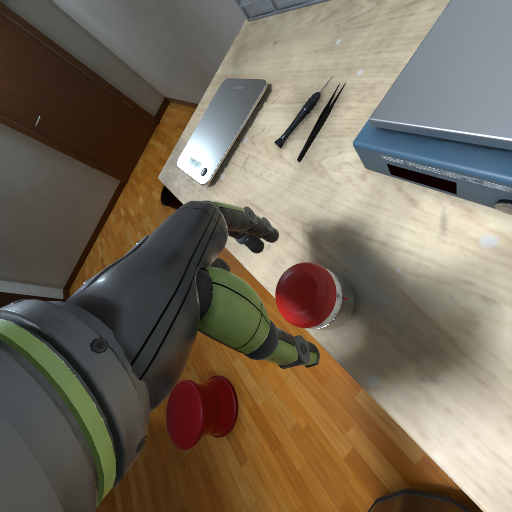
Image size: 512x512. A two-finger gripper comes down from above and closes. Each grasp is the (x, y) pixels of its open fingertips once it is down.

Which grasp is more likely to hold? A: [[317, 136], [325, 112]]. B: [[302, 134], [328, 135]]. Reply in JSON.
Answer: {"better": "B", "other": "too_narrow"}

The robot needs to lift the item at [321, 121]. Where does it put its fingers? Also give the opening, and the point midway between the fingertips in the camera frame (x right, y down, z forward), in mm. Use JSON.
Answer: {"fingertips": [[312, 123], [329, 124]], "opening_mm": 29, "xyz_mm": [91, -185, 337]}

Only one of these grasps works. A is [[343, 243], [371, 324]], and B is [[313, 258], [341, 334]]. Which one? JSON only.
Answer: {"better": "B", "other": "slips"}

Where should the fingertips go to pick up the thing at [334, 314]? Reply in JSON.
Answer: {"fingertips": [[302, 338], [327, 258]]}

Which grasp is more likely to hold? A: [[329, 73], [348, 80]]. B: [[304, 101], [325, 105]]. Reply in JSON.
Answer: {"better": "B", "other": "slips"}

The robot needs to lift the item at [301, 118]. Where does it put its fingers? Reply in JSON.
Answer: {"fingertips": [[295, 114], [310, 123]]}

